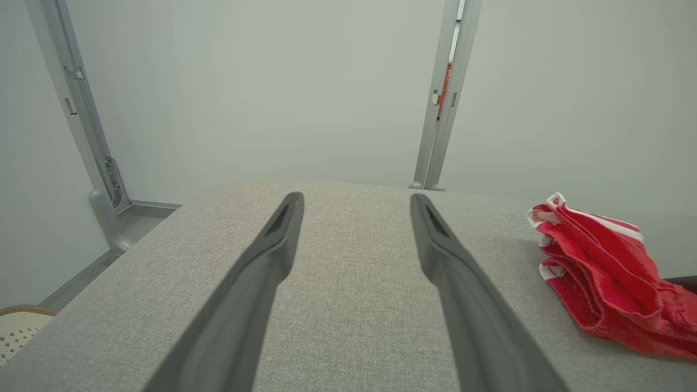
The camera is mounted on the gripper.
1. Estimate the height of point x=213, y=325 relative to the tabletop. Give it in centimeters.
16.5
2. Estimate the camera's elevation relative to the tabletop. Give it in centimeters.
21.7
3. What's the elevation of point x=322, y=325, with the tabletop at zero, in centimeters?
0.0
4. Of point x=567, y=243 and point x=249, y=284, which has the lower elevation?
point x=567, y=243
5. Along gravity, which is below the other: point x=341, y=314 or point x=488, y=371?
point x=341, y=314
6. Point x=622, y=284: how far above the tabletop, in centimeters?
4.8
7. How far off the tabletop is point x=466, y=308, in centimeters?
16.0
